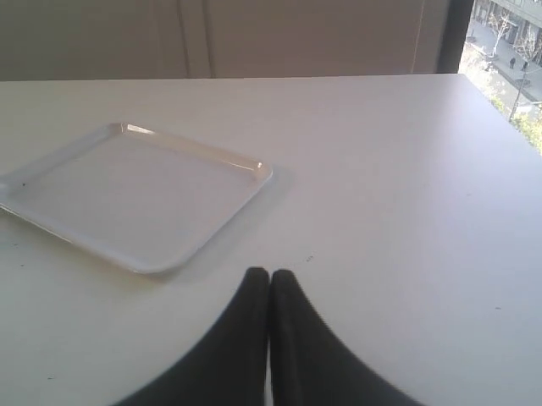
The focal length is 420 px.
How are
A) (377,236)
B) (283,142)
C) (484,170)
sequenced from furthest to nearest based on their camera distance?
(283,142), (484,170), (377,236)

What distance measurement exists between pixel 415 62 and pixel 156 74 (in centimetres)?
49.3

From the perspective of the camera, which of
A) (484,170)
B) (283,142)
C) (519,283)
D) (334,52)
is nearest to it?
(519,283)

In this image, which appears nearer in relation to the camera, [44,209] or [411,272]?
[411,272]

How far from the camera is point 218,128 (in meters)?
0.531

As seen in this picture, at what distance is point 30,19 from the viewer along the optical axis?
29.91 inches

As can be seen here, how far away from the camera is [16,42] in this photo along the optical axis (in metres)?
0.782

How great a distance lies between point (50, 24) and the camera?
0.763 metres

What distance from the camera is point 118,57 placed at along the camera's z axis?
798 mm

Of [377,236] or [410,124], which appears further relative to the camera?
[410,124]

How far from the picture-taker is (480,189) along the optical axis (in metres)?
0.381

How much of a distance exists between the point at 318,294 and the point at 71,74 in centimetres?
72.5

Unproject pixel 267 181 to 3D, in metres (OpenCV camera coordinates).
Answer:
(-0.003, -0.004, 0.414)

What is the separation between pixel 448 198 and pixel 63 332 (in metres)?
0.326

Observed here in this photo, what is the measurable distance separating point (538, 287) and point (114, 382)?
0.933ft

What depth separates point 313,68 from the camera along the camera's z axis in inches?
31.25

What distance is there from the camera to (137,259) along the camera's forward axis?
341 mm

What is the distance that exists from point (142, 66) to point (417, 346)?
0.717 metres

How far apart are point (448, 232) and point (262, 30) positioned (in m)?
0.549

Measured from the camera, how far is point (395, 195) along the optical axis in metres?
0.385

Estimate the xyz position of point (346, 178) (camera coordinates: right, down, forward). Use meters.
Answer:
(0.076, -0.006, 0.414)

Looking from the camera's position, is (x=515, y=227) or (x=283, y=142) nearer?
(x=515, y=227)

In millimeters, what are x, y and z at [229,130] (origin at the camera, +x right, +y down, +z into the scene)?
(-51, -68, 522)
